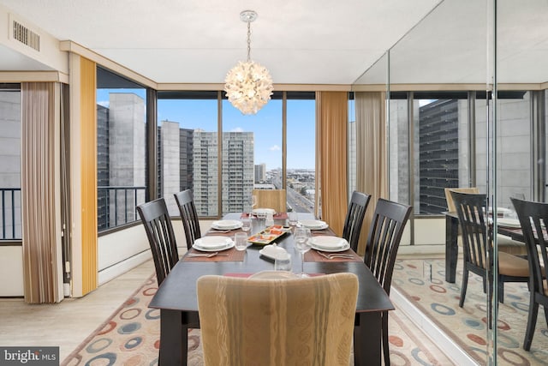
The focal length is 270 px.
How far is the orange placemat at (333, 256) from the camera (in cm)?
155.9
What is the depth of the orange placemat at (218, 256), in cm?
156.1
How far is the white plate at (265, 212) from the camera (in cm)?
281.2
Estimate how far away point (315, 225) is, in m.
2.286
